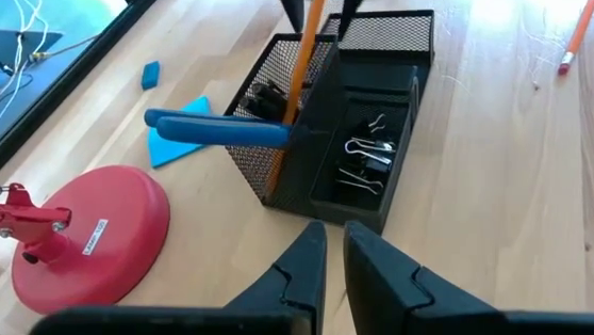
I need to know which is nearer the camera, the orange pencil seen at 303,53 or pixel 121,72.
the orange pencil seen at 303,53

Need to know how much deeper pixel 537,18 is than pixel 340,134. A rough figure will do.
~67 millimetres

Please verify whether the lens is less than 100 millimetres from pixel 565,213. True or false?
false

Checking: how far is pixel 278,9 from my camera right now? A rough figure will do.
~507 millimetres

